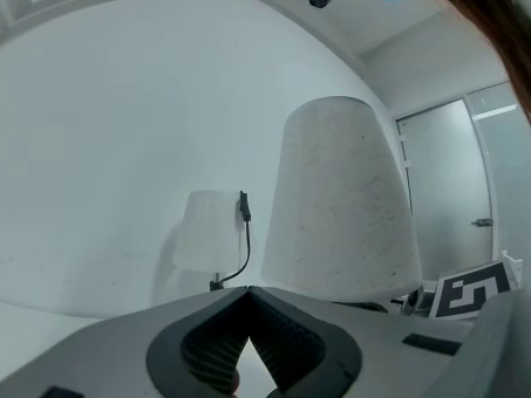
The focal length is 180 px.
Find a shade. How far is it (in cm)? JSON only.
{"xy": [211, 224], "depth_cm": 33.3}
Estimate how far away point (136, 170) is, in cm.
44.2
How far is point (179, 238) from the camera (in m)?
0.34
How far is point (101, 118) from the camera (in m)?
0.40
